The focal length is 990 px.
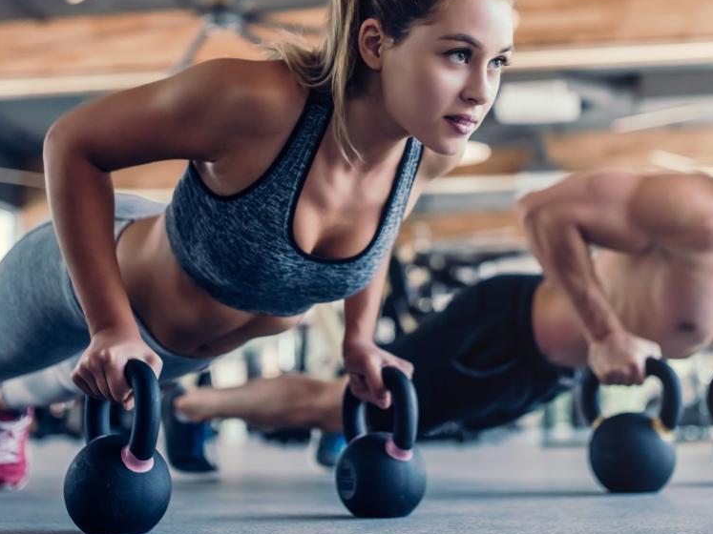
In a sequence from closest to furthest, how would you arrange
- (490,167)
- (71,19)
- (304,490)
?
(304,490) → (71,19) → (490,167)

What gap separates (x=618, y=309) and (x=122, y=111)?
4.18ft

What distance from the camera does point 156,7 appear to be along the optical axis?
5948 mm

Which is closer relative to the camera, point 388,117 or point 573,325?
point 388,117

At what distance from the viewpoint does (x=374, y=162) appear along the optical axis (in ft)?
4.51

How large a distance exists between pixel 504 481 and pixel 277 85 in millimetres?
1385

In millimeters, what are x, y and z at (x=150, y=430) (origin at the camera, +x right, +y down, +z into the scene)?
(-228, 181, 1102)

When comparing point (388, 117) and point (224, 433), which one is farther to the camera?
point (224, 433)

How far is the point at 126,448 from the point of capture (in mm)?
1133

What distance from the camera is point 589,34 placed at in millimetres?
5522

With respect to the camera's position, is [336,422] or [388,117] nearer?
[388,117]

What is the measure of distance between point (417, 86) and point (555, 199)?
3.00 feet

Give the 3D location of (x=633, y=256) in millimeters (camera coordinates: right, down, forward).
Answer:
(587, -23, 2100)

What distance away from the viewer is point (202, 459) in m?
2.39

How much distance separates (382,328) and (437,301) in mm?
636

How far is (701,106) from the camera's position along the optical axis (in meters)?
7.46

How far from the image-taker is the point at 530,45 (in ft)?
18.0

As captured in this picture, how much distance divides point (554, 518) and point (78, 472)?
647 mm

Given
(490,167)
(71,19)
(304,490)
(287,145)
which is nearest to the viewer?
(287,145)

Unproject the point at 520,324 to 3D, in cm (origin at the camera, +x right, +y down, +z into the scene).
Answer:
(36, 13, 216)

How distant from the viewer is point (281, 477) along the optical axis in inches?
102

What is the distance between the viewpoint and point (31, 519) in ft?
4.55

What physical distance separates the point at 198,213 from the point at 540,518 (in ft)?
2.08
